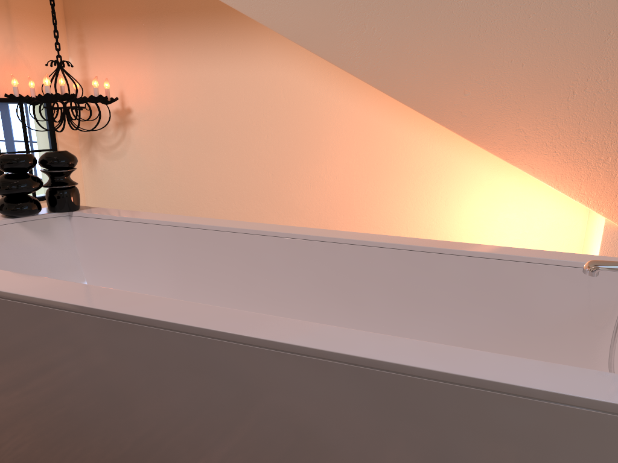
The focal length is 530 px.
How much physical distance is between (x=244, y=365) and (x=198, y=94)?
2.73 m

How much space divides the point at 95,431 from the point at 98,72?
3.04m

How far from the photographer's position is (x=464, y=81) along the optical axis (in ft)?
5.86

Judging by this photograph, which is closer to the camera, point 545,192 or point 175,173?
point 545,192

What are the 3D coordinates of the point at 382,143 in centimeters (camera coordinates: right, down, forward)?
(40, -60, 293)

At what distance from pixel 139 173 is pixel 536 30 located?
8.89 feet

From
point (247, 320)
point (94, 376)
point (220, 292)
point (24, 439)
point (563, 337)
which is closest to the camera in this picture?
point (247, 320)

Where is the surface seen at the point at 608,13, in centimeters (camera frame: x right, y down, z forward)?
(83, -67, 149)

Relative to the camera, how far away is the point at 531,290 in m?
1.35

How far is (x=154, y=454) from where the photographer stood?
1.03 metres

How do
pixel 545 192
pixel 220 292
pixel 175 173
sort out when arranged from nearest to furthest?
pixel 220 292
pixel 545 192
pixel 175 173

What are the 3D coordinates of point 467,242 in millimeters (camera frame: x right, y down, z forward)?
(858, -59, 2895)

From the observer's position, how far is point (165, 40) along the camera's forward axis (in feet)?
10.8

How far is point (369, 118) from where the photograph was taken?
2.92 meters

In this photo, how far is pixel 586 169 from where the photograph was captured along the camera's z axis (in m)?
1.92

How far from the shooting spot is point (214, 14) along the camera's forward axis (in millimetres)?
3123

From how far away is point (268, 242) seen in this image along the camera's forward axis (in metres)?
1.59

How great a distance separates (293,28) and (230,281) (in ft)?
2.93

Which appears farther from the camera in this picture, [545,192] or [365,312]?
[545,192]

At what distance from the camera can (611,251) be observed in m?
2.15

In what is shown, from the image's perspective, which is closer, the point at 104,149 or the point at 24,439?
the point at 24,439

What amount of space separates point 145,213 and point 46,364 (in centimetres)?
85

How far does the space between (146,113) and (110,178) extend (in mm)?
558
